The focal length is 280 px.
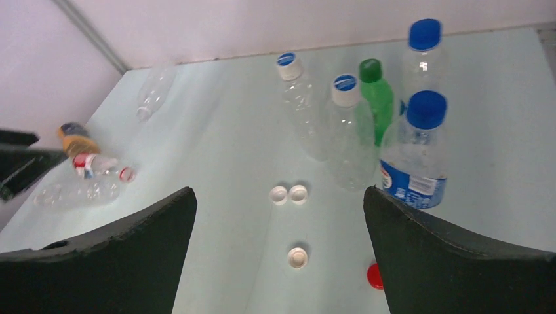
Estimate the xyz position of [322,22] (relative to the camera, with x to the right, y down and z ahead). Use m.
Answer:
(0.098, -0.318, 0.662)

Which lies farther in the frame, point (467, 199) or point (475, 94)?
point (475, 94)

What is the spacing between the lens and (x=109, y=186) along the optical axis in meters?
0.62

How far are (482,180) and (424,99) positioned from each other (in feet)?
0.85

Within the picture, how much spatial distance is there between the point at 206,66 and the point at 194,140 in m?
0.28

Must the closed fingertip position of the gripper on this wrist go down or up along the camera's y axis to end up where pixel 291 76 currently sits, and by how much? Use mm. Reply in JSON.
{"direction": "up", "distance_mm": 121}

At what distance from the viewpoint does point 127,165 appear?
66.3 cm

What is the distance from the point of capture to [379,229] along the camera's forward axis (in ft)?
0.41

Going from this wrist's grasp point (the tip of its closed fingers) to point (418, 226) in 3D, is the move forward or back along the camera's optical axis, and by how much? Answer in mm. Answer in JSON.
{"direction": "back", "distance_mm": 61}

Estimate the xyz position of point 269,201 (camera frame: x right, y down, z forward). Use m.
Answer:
(-0.018, 0.076, 0.491)

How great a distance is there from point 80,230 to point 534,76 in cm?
90.8

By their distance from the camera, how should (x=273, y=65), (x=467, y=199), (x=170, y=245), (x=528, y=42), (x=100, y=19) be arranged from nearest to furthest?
(x=170, y=245), (x=467, y=199), (x=528, y=42), (x=273, y=65), (x=100, y=19)

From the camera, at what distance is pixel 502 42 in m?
0.54

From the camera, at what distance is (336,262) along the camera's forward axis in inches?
15.76

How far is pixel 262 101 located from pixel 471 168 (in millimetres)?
426

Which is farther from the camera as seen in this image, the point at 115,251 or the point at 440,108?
the point at 440,108

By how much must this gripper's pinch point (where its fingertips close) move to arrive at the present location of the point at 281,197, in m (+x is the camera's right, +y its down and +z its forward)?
(0.003, 0.050, 0.334)

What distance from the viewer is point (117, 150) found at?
711mm

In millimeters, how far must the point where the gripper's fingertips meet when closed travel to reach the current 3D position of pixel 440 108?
160

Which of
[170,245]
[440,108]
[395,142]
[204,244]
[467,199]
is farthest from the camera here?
[204,244]

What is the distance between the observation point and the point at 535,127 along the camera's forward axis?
1.393ft

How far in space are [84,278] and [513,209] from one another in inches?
18.48

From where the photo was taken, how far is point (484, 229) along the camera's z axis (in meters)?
0.37

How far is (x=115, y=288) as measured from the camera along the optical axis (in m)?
0.08

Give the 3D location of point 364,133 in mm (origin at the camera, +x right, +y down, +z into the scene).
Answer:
(104, -29, 347)

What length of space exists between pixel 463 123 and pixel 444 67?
0.678ft

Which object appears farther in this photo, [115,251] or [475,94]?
[475,94]
